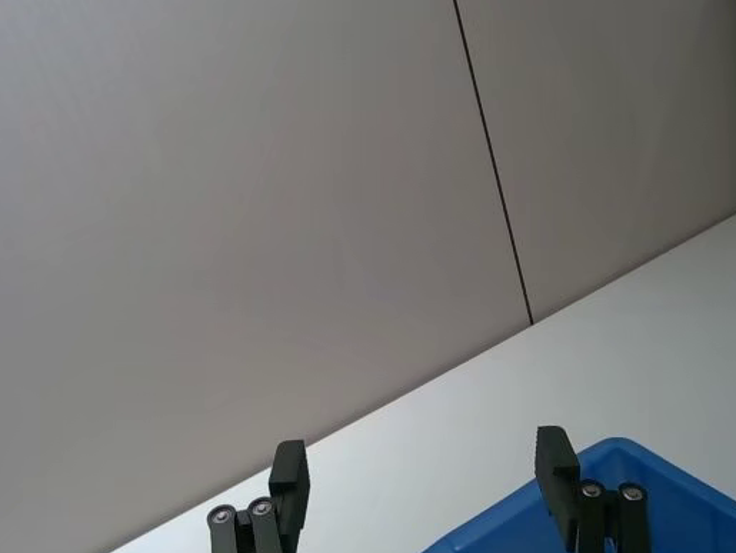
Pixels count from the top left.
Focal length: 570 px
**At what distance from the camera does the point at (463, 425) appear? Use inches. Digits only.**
20.4

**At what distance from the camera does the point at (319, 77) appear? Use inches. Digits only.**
20.3

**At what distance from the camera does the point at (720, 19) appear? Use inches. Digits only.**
26.6

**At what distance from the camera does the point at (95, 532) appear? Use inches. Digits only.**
19.3

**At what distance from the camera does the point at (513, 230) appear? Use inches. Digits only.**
24.7

